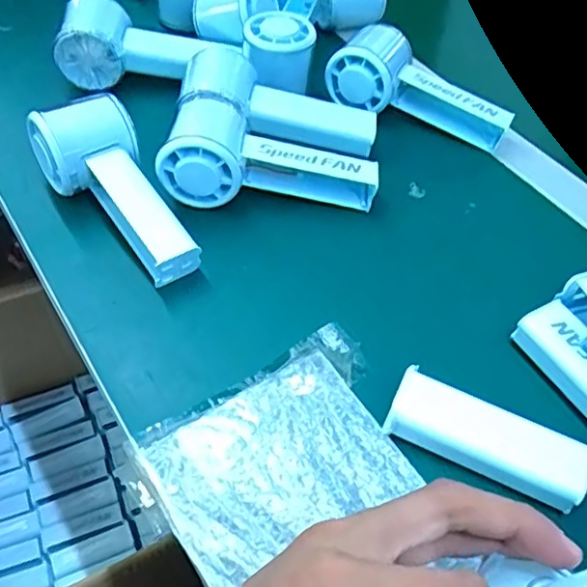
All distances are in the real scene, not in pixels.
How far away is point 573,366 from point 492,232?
0.13m

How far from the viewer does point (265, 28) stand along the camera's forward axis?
1.629ft

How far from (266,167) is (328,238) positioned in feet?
0.22

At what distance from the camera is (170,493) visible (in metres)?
0.31

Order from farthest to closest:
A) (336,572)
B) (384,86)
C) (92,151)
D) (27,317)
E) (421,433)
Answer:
(27,317)
(384,86)
(92,151)
(421,433)
(336,572)

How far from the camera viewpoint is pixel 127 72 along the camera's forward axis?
0.51 metres

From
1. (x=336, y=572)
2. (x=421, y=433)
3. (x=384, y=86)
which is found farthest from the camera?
(x=384, y=86)

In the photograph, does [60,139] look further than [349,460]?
Yes

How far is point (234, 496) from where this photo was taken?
1.012 feet

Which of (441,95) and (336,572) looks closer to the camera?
(336,572)

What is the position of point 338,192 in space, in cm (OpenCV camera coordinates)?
(3.2, -7.3, 44.4)

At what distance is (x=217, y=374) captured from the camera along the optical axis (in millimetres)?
355

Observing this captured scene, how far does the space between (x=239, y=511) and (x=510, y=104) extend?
36.62 inches

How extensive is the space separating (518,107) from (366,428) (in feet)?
2.77

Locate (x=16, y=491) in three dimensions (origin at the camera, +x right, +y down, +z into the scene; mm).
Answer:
(-374, 269, 830)

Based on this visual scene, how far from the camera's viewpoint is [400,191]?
0.47 meters

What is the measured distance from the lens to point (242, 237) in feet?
1.41

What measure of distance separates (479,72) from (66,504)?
2.998 feet

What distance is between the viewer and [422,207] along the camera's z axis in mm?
462

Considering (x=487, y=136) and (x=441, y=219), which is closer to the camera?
(x=441, y=219)

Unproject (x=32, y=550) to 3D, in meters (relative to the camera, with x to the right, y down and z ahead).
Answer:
(-0.333, 0.328, 0.781)

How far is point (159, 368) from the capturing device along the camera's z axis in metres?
0.36

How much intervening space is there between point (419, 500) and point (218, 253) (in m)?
0.24
